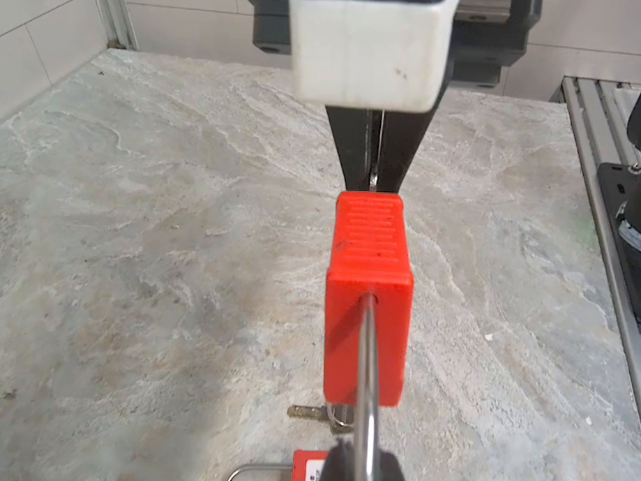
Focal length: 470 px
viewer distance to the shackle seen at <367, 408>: 8.9 cm
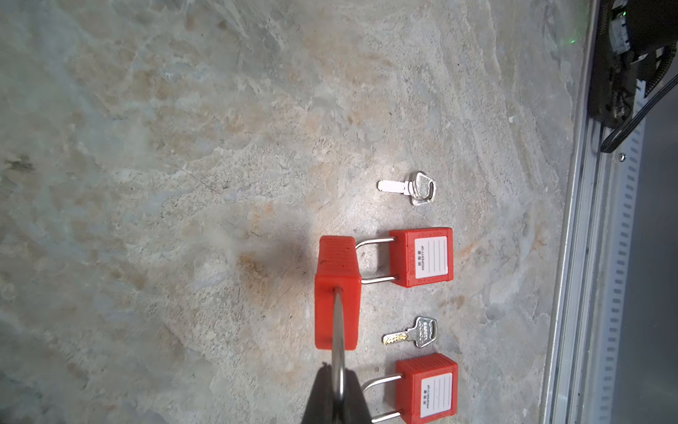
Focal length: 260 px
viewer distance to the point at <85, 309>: 12.5 cm
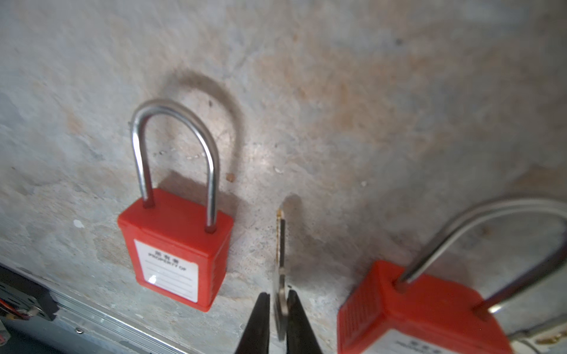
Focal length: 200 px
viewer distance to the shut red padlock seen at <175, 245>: 7.3 cm
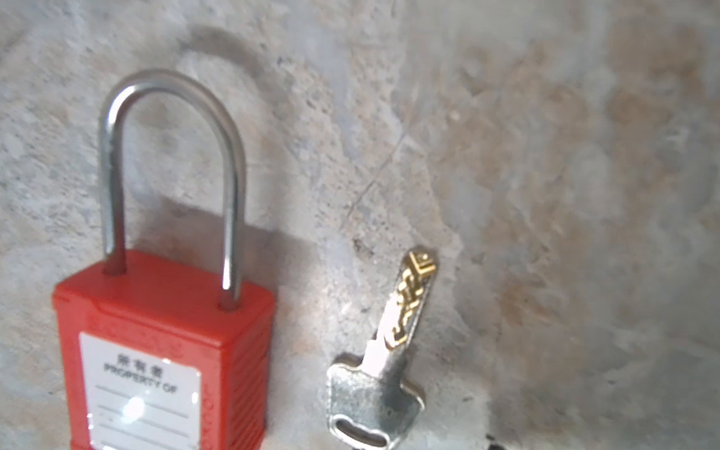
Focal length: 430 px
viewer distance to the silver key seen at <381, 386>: 10.5 cm
